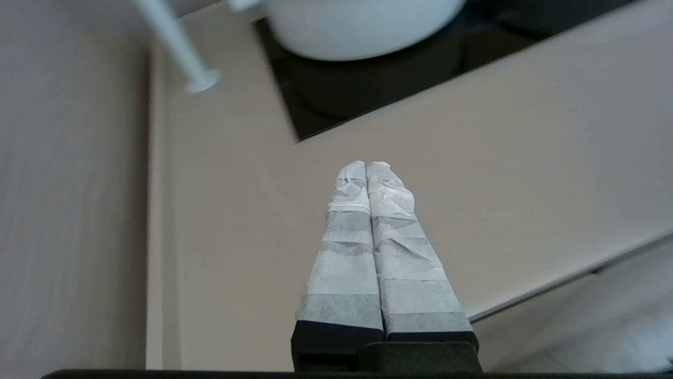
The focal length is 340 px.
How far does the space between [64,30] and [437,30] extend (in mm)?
501

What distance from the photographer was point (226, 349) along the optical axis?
0.32 m

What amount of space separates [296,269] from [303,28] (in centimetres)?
33.6

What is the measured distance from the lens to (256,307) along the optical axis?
1.090ft

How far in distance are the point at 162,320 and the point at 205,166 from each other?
0.685ft

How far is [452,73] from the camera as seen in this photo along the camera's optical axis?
0.45 m

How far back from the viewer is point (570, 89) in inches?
16.03

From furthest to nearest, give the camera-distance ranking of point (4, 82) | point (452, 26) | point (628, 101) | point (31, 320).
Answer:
1. point (452, 26)
2. point (628, 101)
3. point (4, 82)
4. point (31, 320)

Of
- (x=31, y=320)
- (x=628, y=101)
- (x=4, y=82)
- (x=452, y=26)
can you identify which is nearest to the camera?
(x=31, y=320)

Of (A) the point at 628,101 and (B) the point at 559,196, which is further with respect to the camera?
(A) the point at 628,101

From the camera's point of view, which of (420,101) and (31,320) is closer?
(31,320)

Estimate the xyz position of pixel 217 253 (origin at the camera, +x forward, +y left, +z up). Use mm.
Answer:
(376, 133, -65)

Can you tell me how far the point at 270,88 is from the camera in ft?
1.70

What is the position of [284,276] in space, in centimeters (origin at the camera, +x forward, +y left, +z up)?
(34.4, 5.3, -8.1)

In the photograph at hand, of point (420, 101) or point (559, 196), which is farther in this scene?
point (420, 101)

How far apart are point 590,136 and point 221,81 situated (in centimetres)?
51.8

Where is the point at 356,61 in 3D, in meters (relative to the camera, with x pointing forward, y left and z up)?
(0.505, -0.028, 0.197)

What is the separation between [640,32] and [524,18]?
0.14 meters

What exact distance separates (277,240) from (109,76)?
375mm

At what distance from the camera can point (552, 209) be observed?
32.5cm

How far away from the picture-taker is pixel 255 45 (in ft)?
1.96

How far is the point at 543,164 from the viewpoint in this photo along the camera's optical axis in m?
0.35

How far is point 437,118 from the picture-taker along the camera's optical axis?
41.5 cm
